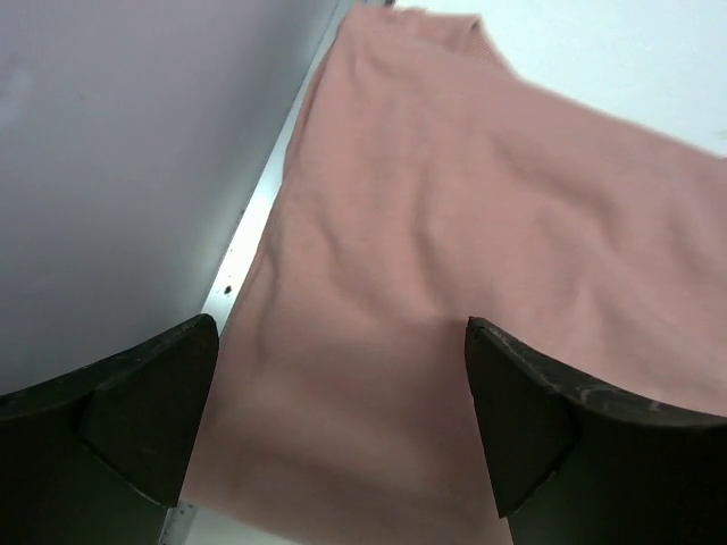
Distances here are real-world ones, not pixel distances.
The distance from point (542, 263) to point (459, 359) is 4.5 cm.
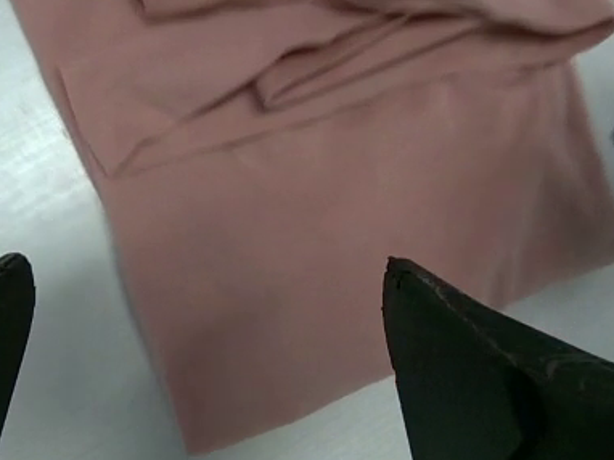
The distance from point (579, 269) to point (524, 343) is 25.0 cm.
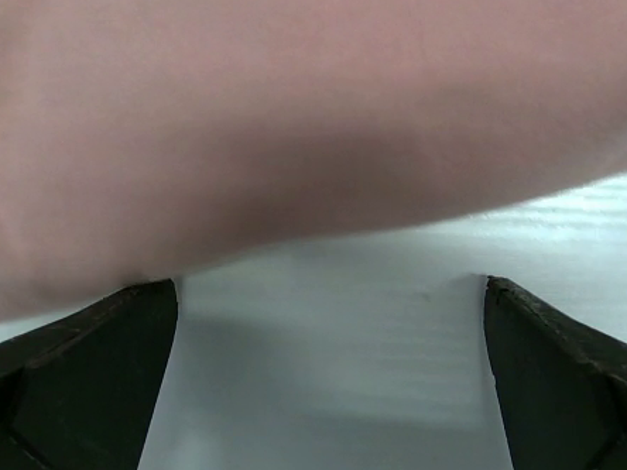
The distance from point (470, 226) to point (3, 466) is 11.4 cm.
